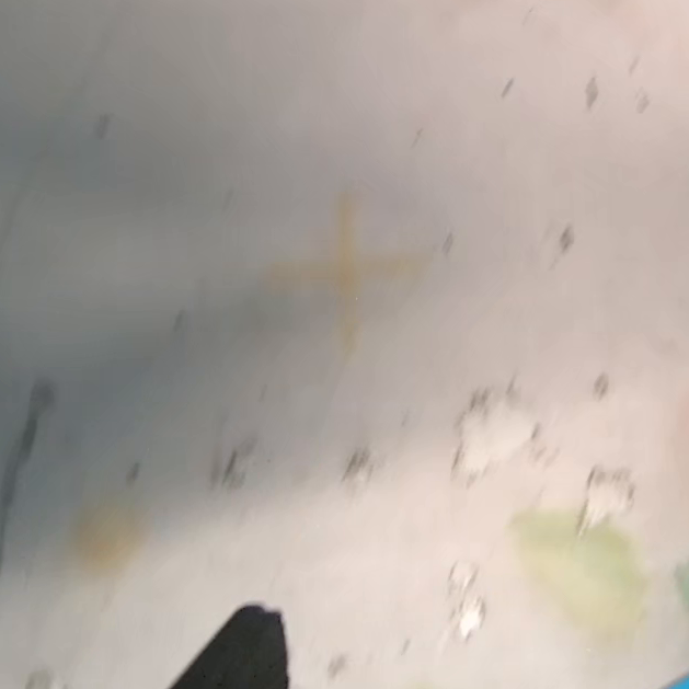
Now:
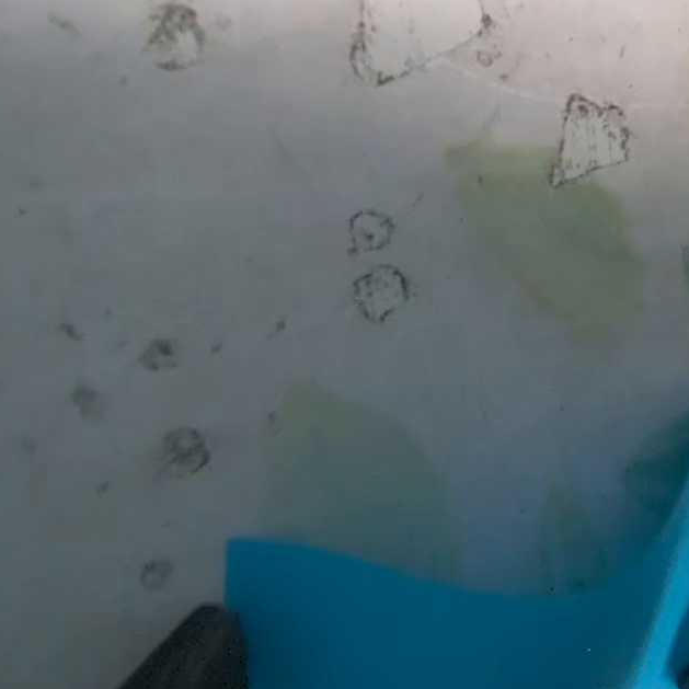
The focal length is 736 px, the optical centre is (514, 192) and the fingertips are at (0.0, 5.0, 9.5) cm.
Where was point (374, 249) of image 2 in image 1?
[464, 588]
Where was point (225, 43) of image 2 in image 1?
[383, 470]
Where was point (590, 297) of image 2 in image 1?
[608, 609]
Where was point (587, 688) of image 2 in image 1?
out of view
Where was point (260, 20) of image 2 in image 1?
[402, 453]
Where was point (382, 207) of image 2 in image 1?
[470, 560]
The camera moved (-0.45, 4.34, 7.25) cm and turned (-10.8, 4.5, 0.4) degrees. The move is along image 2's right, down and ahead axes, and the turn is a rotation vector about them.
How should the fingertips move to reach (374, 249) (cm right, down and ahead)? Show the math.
Match in image 1: (464, 588)
Lens distortion: small, but non-square pixels can throw off triangulation
Estimated depth: about 10.5 cm
Right of the camera = (x - centre x) * depth / focal length = (374 - 514) * 10.5 / 736 = -2.0 cm
Down from the camera = (y - centre y) * depth / focal length = (249 - 192) * 10.5 / 736 = 0.8 cm
From the fingertips = (right, down, depth) - fingertips = (-2.0, 0.8, 10.5) - (0.0, 5.0, 9.5) = (-2.0, -4.2, 1.0) cm
Between the fingers? no
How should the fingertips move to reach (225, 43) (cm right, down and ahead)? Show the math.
Match in image 1: (383, 470)
Lens distortion: small, but non-square pixels can throw off triangulation
Estimated depth: about 9.2 cm
Right of the camera = (x - centre x) * depth / focal length = (225 - 514) * 9.2 / 736 = -3.6 cm
Down from the camera = (y - centre y) * depth / focal length = (43 - 192) * 9.2 / 736 = -1.9 cm
From the fingertips = (right, down, depth) - fingertips = (-3.6, -1.9, 9.2) - (0.0, 5.0, 9.5) = (-3.6, -6.9, -0.3) cm
Between the fingers? no
